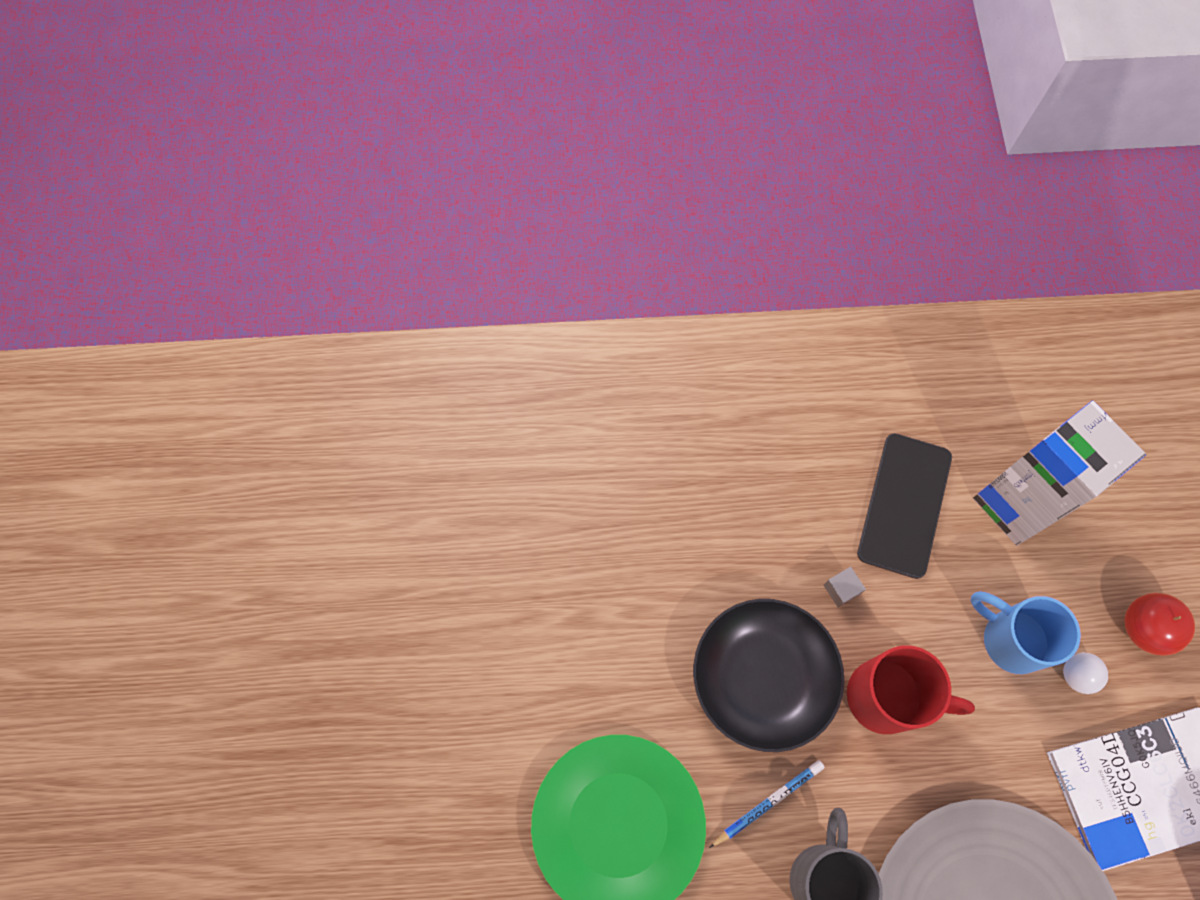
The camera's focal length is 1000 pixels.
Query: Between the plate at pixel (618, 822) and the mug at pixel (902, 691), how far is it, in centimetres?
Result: 33.3
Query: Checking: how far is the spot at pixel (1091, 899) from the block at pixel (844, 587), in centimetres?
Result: 38.4
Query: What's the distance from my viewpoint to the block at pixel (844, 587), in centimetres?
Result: 108.9
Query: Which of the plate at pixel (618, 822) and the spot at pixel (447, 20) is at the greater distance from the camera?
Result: spot at pixel (447, 20)
